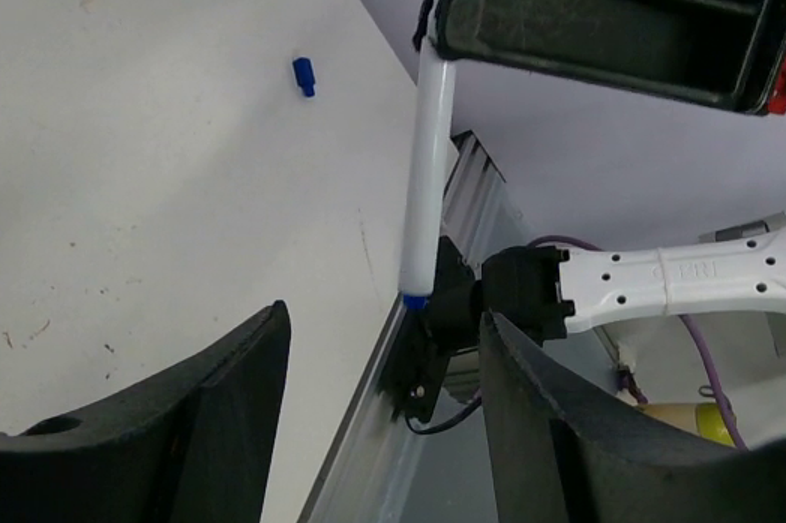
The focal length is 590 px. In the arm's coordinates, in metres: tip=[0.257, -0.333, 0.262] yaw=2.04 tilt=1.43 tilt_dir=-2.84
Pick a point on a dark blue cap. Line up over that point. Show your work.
Dark blue cap: pixel (305, 75)
Where the gripper would land: (12, 427)
Error right in the image ≈ 0.136 m
Error up in the image ≈ 0.323 m
Image right, in the arm's axes = (cos(yaw), sin(yaw)) = (cos(2.04), sin(2.04)) = (-0.452, 0.892)
Image up, in the arm's axes = (-sin(yaw), cos(yaw)) = (-0.892, -0.452)
Move = error right * image right + error up * image up = 0.136 * (-0.452, 0.892) + 0.323 * (-0.892, -0.452) = (-0.350, -0.025) m
Goal = tip + move = (0.257, -0.333) + (-0.350, -0.025) = (-0.093, -0.358) m
Length of the move = sqrt((-0.350)^2 + (-0.025)^2) = 0.351 m
Lined up before the move (within 0.02 m)? 0.351 >= 0.02, so no
